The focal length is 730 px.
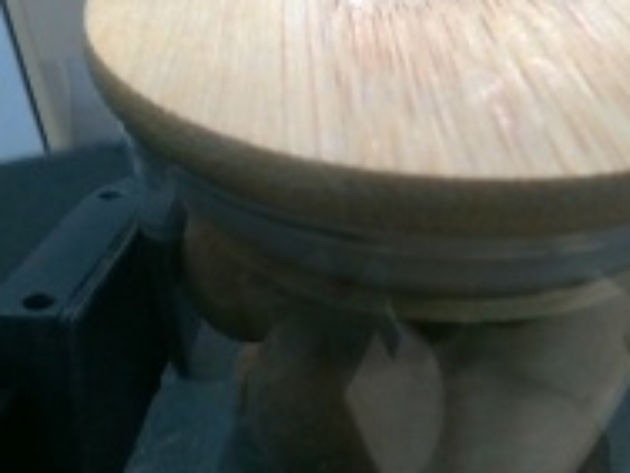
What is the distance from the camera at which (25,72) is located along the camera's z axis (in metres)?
1.42

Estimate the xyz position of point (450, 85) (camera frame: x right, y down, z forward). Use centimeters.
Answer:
(1.1, -1.2, 5.7)

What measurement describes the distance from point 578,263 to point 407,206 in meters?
0.01

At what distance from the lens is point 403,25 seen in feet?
0.22

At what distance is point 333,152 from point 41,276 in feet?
0.13

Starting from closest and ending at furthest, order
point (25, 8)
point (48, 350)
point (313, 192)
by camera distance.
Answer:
point (313, 192) → point (48, 350) → point (25, 8)

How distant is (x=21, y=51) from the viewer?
139.7cm

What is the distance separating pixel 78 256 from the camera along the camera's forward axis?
0.262 feet

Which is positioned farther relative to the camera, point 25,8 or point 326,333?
point 25,8

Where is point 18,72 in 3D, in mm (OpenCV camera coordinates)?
(-577, -321, 1408)

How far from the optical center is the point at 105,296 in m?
0.08

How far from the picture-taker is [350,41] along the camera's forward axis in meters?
0.06

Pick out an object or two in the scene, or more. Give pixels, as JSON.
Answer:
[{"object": "clear glass jar", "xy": [413, 427]}]

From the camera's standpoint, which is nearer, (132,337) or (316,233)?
(316,233)

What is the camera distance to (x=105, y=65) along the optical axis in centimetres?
6.1

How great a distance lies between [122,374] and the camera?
0.271 ft
